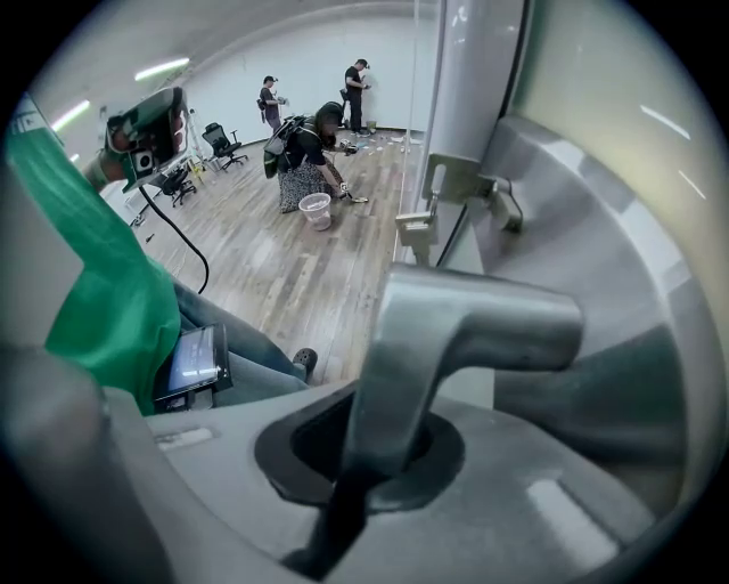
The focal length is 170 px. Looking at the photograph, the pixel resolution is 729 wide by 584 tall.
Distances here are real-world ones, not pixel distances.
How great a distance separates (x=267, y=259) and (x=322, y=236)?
1.741ft

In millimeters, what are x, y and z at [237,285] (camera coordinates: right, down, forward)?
(-1097, -57, 1255)

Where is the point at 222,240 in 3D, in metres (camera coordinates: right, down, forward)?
(-1.602, -0.580, 1.536)

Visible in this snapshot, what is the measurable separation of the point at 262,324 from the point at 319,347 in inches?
18.16

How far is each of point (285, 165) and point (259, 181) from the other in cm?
114.6

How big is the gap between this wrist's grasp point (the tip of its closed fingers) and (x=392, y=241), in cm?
138.9

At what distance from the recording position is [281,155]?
1.28 meters

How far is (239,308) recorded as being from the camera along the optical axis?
45.50 inches

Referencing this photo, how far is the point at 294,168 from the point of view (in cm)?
141.4

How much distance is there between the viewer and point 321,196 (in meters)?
1.39

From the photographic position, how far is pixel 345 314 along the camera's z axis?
3.658ft

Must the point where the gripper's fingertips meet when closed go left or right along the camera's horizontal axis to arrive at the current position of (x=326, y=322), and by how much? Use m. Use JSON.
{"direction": "left", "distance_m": 0.260}

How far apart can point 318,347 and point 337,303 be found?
12.23 inches

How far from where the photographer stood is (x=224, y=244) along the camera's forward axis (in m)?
1.50

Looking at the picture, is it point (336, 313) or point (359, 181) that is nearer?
point (336, 313)

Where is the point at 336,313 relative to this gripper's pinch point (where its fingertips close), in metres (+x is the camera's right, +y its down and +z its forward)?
(-0.197, 0.083, 1.013)

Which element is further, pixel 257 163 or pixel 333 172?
pixel 257 163

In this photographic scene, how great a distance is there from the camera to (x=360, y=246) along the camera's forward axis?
54.26 inches

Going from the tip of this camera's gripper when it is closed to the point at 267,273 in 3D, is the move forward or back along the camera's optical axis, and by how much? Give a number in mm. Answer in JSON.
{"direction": "forward", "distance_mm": 1192}

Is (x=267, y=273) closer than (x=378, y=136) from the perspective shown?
Yes

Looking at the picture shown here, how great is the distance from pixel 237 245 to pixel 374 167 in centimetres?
195.3

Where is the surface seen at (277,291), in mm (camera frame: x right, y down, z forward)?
(-680, -8, 1214)

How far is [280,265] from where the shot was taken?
132.8 centimetres

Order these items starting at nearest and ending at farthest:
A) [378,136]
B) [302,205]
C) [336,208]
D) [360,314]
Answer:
[360,314], [302,205], [336,208], [378,136]

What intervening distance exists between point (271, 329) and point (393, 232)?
48.34 inches

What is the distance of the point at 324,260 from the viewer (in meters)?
1.33

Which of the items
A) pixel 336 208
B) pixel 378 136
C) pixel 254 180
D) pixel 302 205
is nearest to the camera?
pixel 302 205
